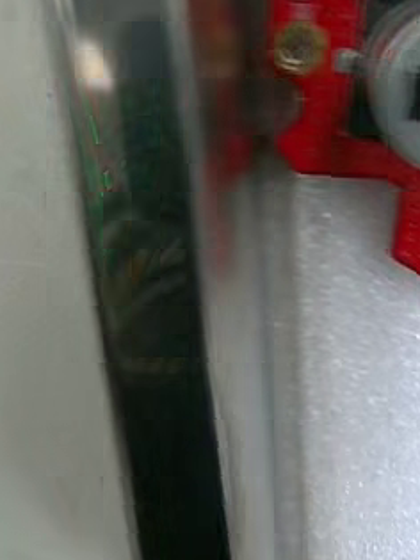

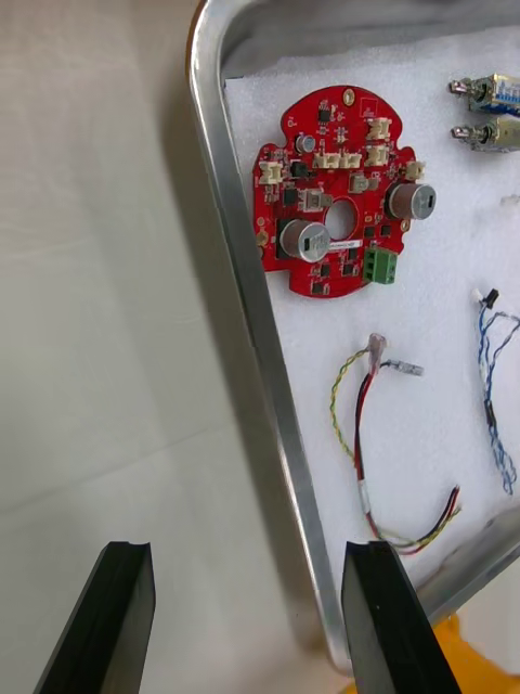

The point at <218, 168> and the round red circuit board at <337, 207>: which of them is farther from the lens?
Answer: round red circuit board at <337, 207>
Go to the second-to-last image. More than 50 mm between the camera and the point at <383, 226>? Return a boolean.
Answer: True
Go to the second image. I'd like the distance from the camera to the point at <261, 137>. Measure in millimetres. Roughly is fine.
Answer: 185
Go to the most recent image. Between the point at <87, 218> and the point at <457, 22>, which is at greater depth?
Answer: point at <457, 22>
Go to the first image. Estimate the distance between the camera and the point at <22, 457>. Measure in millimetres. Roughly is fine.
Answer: 110
